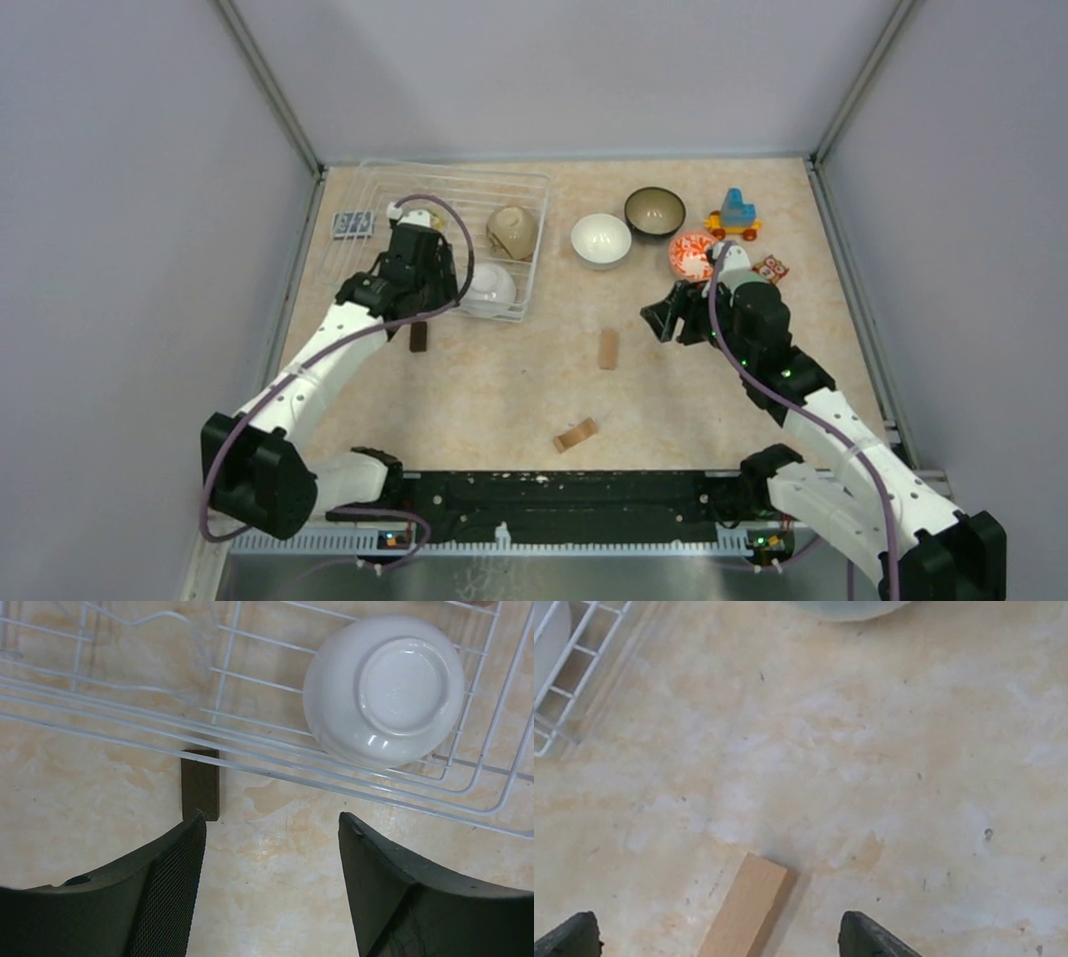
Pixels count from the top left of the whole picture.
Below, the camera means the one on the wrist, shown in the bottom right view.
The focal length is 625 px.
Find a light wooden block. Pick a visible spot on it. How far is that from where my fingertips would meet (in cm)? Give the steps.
Where the fingertips would meet: pixel (719, 925), depth ~ 14.9 cm
Light wooden block: pixel (740, 927), depth ~ 31.0 cm
Forward = object depth - fingertip depth = 31.0 - 14.9 = 16.1 cm
Right of the fingertips ~ 0.6 cm
Down from the fingertips ~ 2.3 cm
Straight-line distance = sqrt(forward**2 + right**2 + down**2) = sqrt(16.1**2 + 0.6**2 + 2.3**2) = 16.3 cm
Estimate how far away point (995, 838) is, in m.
0.29
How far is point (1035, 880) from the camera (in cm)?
27.7
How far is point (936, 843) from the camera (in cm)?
29.8
